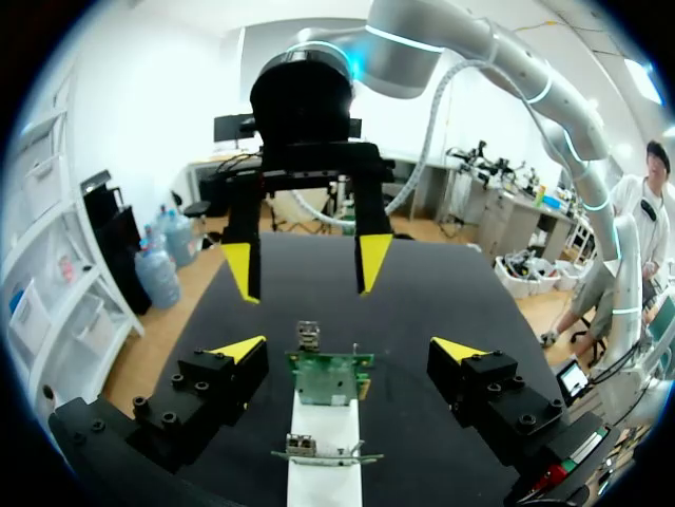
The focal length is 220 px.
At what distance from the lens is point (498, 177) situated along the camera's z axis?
5.251 ft

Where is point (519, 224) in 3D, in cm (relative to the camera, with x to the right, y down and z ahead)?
(141.9, -28.3, 141.9)

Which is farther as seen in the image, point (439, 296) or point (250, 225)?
point (439, 296)

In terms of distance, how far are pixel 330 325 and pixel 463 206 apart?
100.84 inches

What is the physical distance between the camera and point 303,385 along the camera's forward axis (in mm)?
180

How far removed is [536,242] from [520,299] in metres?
0.601

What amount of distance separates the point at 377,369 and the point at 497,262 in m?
1.756

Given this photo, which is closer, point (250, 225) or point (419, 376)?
point (250, 225)

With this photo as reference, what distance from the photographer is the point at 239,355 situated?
0.082 metres

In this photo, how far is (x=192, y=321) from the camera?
0.318 m

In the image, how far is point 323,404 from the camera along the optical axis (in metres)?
0.210

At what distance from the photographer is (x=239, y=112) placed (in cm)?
216.8

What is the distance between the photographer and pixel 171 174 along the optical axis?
5.418 feet

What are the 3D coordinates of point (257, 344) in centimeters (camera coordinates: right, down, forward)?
(-4.3, 4.2, 9.6)

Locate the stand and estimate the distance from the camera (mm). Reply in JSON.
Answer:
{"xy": [325, 425], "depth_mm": 210}

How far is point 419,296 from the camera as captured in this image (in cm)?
42.2

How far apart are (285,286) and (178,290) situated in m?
1.382

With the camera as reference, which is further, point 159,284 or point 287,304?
point 159,284
